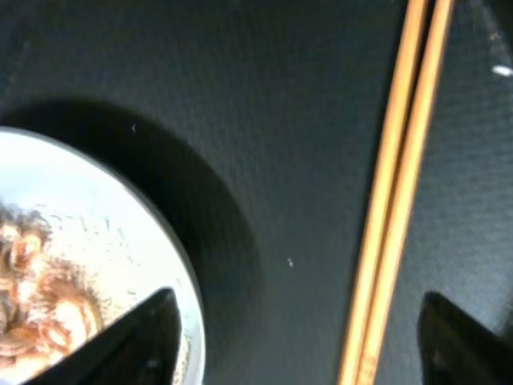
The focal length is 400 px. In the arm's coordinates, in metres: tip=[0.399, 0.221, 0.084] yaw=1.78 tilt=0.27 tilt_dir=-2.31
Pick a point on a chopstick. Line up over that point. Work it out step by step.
Chopstick: at (421, 113)
Where the gripper would land: (324, 204)
Offset right in the image ≈ 0.039 m
Offset up in the image ≈ 0.042 m
Image right, in the arm's axes = (cos(yaw), sin(yaw)) = (cos(1.78), sin(1.78)) = (-0.208, 0.978)
Image up, in the arm's axes = (-sin(yaw), cos(yaw)) = (-0.978, -0.208)
Move = offset right × image right + offset up × image up = 0.039 × (-0.208, 0.978) + 0.042 × (-0.978, -0.208) = (-0.049, 0.029) m
Target = tip + move = (0.399, 0.221) + (-0.049, 0.029) = (0.350, 0.250) m
Distance to move = √((-0.049)² + 0.029²) = 0.057 m
Lined up before moving (within 0.02 m)? 0.057 ≥ 0.02, so no
